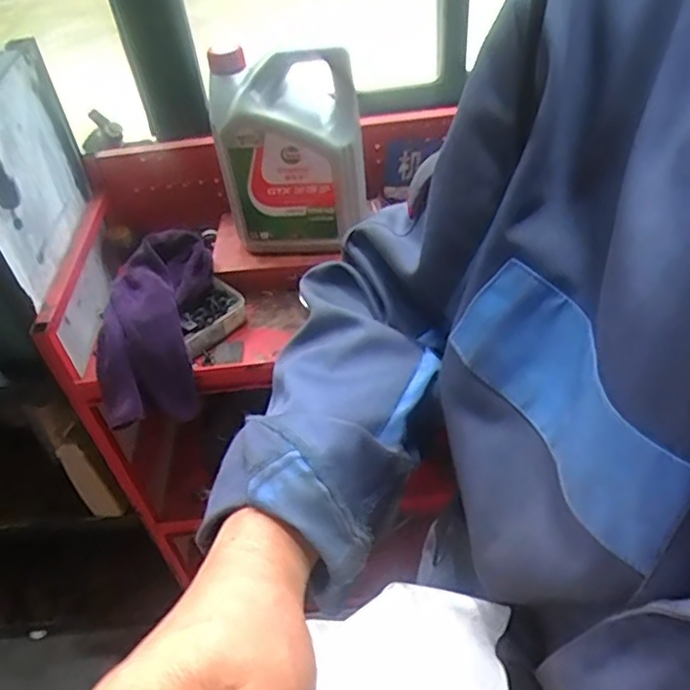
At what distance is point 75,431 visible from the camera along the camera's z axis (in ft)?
3.376

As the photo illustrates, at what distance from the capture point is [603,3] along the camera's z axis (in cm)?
25.8

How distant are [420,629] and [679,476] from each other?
5.73 inches

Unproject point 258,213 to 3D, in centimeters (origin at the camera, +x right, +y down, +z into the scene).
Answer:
(-11.5, -17.4, 86.3)

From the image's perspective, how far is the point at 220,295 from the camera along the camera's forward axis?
0.860 metres

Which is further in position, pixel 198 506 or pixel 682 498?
pixel 198 506

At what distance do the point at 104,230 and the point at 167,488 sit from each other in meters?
0.404

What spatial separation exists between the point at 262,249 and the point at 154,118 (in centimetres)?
44.7

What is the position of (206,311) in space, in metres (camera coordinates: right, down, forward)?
(-0.180, -0.043, 0.839)

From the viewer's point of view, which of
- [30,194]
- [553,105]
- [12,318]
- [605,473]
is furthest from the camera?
[12,318]

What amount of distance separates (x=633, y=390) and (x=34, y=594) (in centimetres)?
144.8

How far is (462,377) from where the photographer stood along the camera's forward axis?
299 mm

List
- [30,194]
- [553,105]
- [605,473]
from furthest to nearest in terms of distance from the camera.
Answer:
[30,194] > [553,105] > [605,473]

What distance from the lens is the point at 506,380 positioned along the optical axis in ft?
0.964

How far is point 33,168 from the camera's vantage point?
32.14 inches

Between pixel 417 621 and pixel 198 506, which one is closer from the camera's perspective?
pixel 417 621

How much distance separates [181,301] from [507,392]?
61.4 centimetres

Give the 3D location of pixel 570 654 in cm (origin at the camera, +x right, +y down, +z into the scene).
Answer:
(9.2, 12.6, 26.5)

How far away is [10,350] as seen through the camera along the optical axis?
993 mm

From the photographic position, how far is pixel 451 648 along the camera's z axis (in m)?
0.293

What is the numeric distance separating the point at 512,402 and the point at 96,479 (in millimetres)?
921

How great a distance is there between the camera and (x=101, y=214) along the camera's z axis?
93.2 centimetres

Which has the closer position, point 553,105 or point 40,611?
point 553,105
